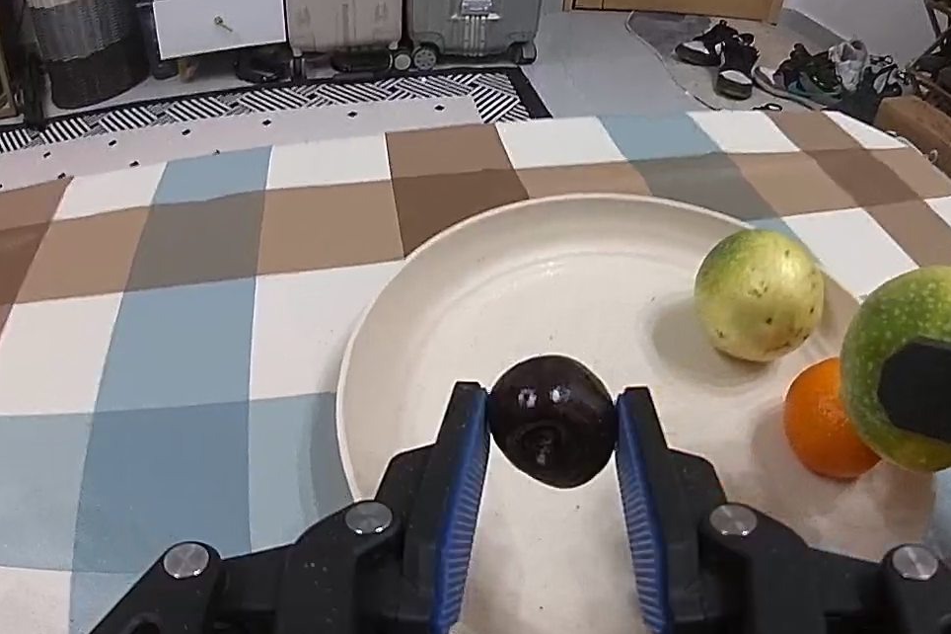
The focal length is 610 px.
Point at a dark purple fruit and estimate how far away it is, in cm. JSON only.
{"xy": [553, 433], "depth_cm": 12.0}
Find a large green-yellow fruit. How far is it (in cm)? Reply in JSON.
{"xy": [922, 310], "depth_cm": 11.8}
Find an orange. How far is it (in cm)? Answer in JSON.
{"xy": [825, 433], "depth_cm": 20.5}
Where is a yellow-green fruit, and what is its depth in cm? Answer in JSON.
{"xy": [758, 294], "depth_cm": 23.4}
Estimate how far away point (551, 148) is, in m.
0.40
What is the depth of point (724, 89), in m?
1.78
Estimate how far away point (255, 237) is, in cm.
30.5
